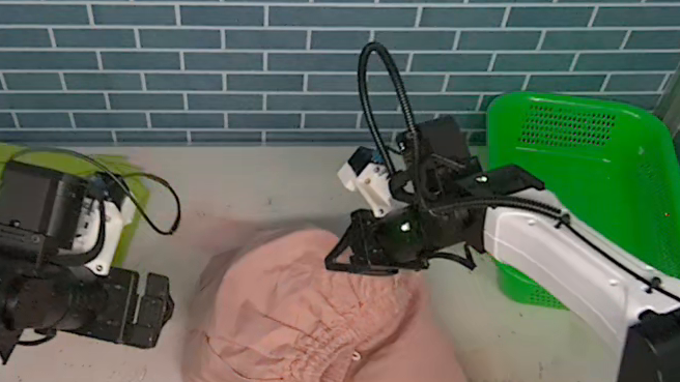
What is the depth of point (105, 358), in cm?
99.7
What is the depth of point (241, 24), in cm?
111.7
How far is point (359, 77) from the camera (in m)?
0.852
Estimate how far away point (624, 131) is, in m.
1.183
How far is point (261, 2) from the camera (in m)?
1.076
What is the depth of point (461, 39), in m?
1.130
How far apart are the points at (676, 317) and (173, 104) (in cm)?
84.3
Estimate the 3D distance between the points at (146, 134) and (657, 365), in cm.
92.2
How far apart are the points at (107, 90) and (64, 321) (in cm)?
65.4
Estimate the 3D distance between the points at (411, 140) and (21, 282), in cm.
41.6
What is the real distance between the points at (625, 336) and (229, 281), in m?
0.492
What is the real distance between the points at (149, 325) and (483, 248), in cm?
31.1
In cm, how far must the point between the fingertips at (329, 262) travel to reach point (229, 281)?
12.3
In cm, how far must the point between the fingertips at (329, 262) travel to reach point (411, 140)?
21.2
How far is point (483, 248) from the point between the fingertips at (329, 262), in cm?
25.2
